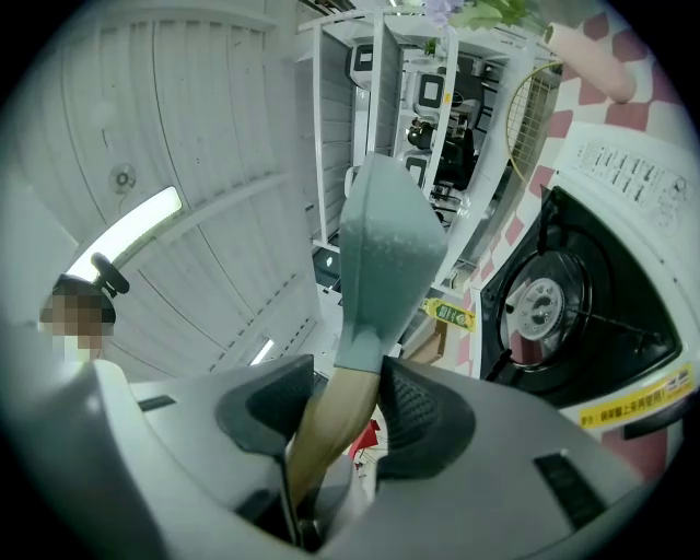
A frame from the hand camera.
Depth of the surface at (295, 179) from the viewer? Measure in cm. Say it as you would aloud.
two hundred nine centimetres
For the log: distance between the surface at (289, 191) and the surface at (295, 179)? Measure in cm. Say it as you would aloud.
twenty centimetres
How far into the scene is the surface at (289, 191), counting from the camera? Measure in cm. Say it as you would aloud.
two hundred fifteen centimetres
Let me know the depth of the surface at (318, 252). Measure in cm. Say it as you would aloud.
six hundred forty-seven centimetres
i need the depth for the surface at (423, 338)
Measure in cm. Say it as you would aloud.
two hundred forty-two centimetres
